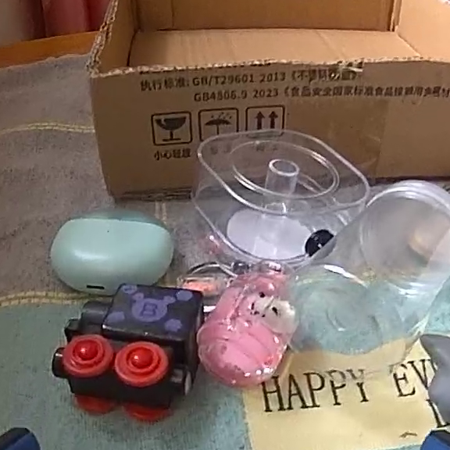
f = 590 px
Down or up: in the picture, where is the pink toy compared with the mint case seen at (111, 249)? Answer: down
To place the black toy train at the empty cardboard box seen at (316, 84), which direction across the image would it travel, left or right? Answer: right
Which horizontal direction in the frame leads the mint case seen at (111, 249) to the pink toy? Answer: right
